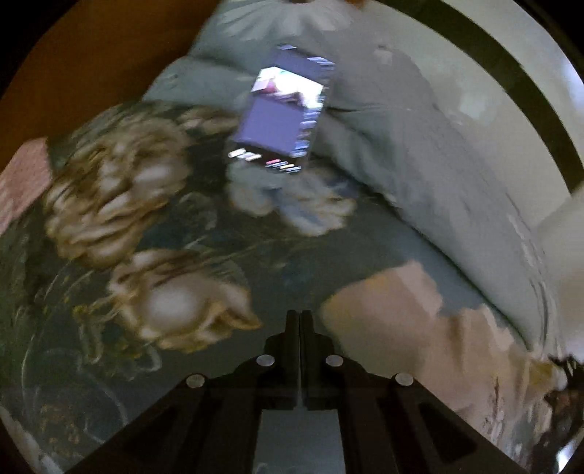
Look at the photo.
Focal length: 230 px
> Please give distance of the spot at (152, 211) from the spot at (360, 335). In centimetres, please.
Close to 22.9 centimetres.
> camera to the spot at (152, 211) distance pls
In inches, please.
Maybe 7.2 inches.
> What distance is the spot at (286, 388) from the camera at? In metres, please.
I'd say 0.068 metres.
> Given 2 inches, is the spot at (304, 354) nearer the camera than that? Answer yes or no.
no
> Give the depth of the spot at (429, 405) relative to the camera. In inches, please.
It's 2.0 inches away.
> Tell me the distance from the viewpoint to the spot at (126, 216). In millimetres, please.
Estimated at 168 millimetres.
